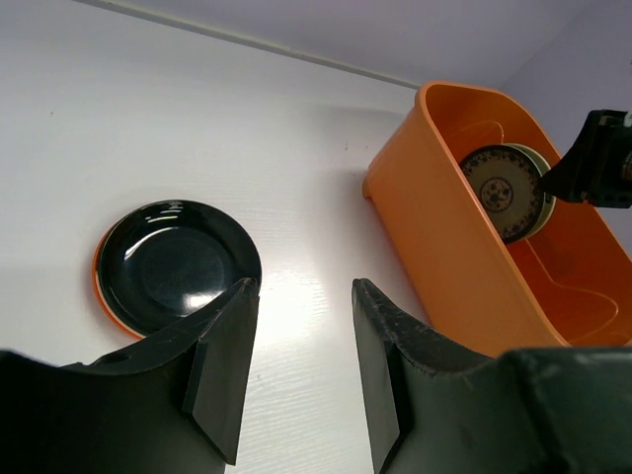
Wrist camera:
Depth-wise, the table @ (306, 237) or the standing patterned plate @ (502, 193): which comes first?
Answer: The table is nearer the lens.
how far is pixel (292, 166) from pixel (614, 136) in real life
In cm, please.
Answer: Estimated: 36.4 cm.
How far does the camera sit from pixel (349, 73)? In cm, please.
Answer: It's about 70.9 cm away.
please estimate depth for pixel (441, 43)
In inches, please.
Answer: Roughly 29.6 in.
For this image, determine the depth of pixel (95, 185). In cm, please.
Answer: Close to 38.8 cm.
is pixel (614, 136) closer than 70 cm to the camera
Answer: yes
